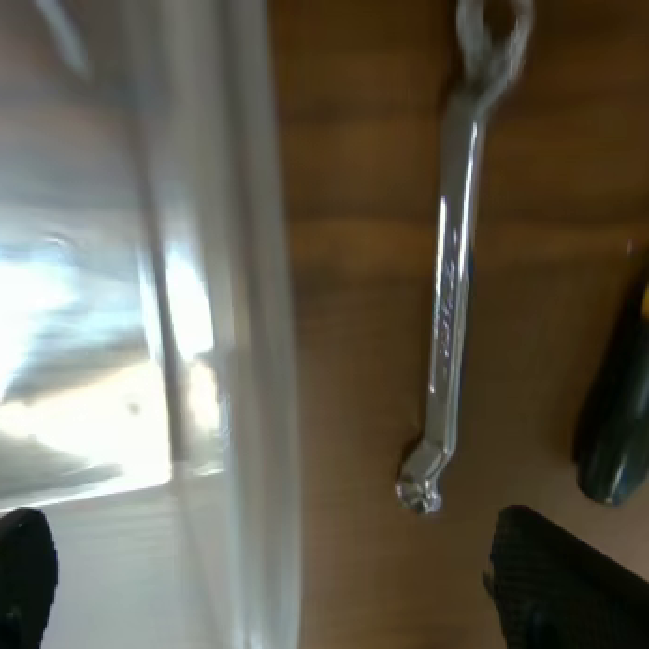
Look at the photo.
[INFO] depth reading for the black-handled screwdriver at (623, 410): 7.9 inches
[INFO] the wrench at (494, 62) depth value: 5.9 inches
[INFO] the black-handled screwdriver at (623, 410) left-right offset relative to the gripper: right 4.7 inches
[INFO] sideways and up-down TCP shift to the wrench at (494, 62): right 2.3 inches, up 2.8 inches
